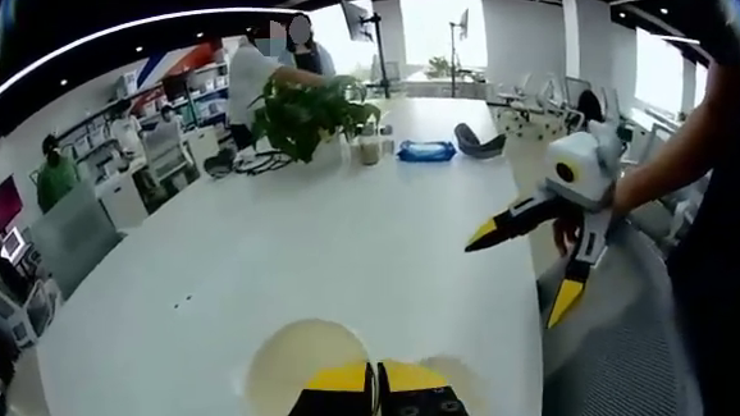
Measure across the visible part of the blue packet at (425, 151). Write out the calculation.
Real span: about 17.9 cm
Edges: (398, 151), (456, 151)
Span in pixels = 456 - 398 = 58 px
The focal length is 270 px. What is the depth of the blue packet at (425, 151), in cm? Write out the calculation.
Distance from the camera = focal length * real span / span in pixels = 270 * 17.9 / 58 = 83.3 cm
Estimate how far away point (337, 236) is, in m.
0.541
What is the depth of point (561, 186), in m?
0.239
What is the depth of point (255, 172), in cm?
90.3
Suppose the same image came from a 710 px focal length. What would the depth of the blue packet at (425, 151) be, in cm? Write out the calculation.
Distance from the camera = focal length * real span / span in pixels = 710 * 17.9 / 58 = 219.1 cm
